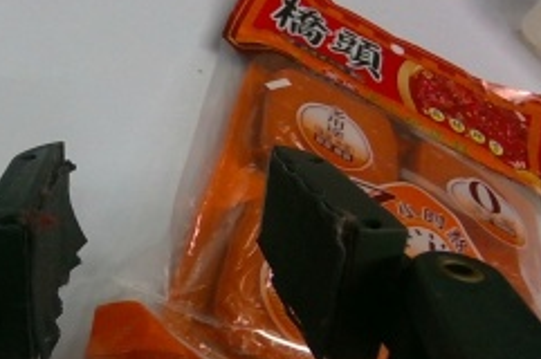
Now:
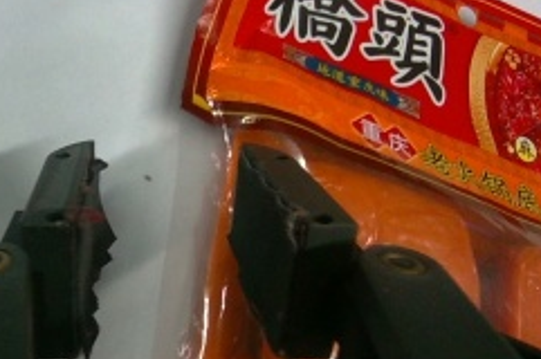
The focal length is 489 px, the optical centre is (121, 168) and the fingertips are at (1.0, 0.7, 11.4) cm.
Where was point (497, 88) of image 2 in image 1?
[417, 84]
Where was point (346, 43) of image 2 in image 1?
[319, 41]
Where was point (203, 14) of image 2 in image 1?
[234, 7]
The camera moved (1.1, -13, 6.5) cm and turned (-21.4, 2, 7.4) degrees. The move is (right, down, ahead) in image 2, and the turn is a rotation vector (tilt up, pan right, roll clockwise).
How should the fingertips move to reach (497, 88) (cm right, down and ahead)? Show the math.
In image 1: (417, 84)
Lens distortion: small
Corrected for the turn = (417, 84) rotated by (21.4, -2, -7.4) degrees = (413, -168)
Parallax in y = -168 − 88 = -256 px
Pixels from centre = -168 − 168 = -336 px
Depth = (focal length × move down − pixels from centre × move ahead) / parallax = (489 × (-13) − (-336) × 6.5) / (-256) = (-6357 − (-2184)) / (-256) = -4173 / (-256) = 16.3 cm
Right of the camera ≈ 12.7 cm
Down from the camera ≈ -2.7 cm
Offset = (right, down, depth) − fingertips = (12.7, -2.7, 16.3) − (1.0, 0.7, 11.4) = (11.7, -3.4, 4.9) cm
Would the fingertips close on that exact spot? no
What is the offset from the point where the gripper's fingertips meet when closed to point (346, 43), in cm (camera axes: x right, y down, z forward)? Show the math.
In image 1: (319, 41)
Lens distortion: small
Corrected for the turn = (319, 41) rotated by (21.4, -2, -7.4) degrees = (303, -213)
Parallax in y = -213 − 43 = -256 px
Pixels from centre = -213 − 168 = -381 px
Depth = (focal length × move down − pixels from centre × move ahead) / parallax = (489 × (-13) − (-381) × 6.5) / (-256) = (-6357 − (-2476.5)) / (-256) = -3880.5 / (-256) = 15.2 cm
Right of the camera = (x − centre x) × depth / focal length = (346 − 121) × 15.2 / 489 = 7.0 cm
Down from the camera = (y − centre y) × depth / focal length = (43 − 168) × 15.2 / 489 = -3.9 cm
Offset = (right, down, depth) − fingertips = (7.0, -3.9, 15.2) − (1.0, 0.7, 11.4) = (6.0, -4.6, 3.8) cm
Would the fingertips close on that exact spot? no
